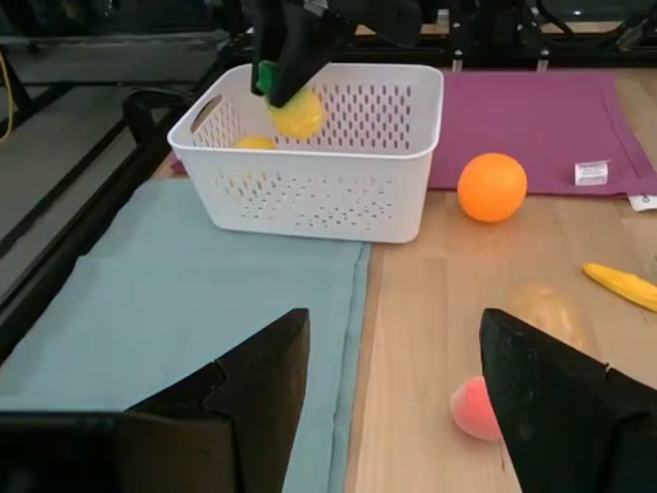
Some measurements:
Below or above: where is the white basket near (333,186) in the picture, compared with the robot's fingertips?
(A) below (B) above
B
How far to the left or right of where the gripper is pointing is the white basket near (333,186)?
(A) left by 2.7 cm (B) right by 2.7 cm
A
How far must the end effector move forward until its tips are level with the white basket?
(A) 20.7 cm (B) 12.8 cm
A
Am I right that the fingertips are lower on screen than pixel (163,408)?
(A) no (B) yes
A
